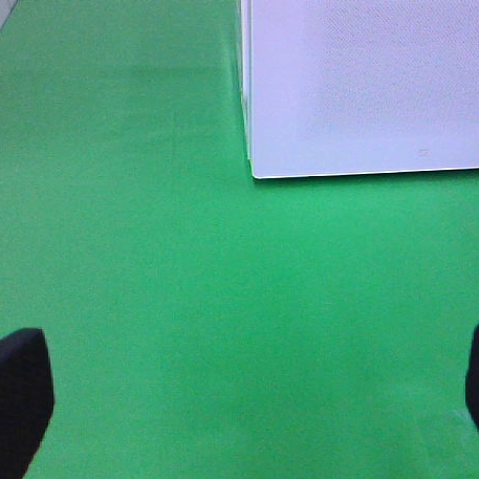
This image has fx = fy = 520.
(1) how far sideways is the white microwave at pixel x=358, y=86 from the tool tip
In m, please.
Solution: Right: 0.094 meters.
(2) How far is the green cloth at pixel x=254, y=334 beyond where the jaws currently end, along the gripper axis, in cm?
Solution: Around 27.4 centimeters.
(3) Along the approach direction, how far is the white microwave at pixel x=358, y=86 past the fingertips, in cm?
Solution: Around 38.6 centimeters.
